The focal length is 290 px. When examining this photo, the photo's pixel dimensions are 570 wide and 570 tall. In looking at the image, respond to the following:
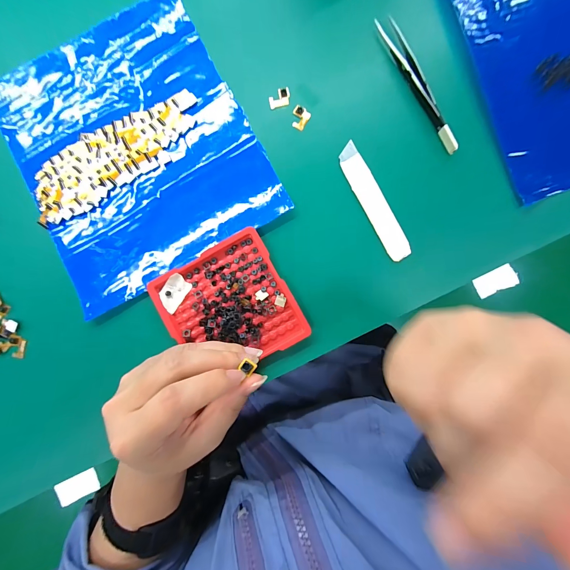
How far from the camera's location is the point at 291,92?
0.246 m

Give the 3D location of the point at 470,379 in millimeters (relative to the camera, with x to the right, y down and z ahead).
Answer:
(61, 31, 96)

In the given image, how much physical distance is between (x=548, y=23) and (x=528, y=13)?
0.018m

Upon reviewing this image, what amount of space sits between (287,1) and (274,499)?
408 millimetres

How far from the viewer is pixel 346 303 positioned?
23.6cm

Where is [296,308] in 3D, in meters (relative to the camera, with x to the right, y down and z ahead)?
(0.009, 0.019, 0.232)

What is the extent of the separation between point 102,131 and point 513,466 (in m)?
0.331

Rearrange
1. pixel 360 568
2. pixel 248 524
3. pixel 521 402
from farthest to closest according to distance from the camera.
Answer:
pixel 248 524, pixel 360 568, pixel 521 402

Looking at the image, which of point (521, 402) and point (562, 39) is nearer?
point (521, 402)

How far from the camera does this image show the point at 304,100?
0.246m

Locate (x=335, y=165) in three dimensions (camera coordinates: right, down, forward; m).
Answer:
(0.042, -0.099, 0.241)

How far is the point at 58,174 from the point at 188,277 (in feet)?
0.481

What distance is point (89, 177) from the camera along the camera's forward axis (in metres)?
0.248

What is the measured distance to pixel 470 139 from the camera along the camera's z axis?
23.7 cm

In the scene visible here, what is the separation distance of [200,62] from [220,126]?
0.058 meters

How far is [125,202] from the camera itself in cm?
25.0

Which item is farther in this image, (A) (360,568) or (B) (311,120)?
(B) (311,120)

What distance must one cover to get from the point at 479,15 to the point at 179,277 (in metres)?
0.332

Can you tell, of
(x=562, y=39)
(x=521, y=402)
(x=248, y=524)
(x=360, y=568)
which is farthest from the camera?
(x=562, y=39)

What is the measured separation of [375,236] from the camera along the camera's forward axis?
0.781 ft

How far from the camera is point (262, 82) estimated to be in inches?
9.78

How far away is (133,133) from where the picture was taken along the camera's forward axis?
0.248 meters

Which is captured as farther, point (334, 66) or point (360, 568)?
point (334, 66)
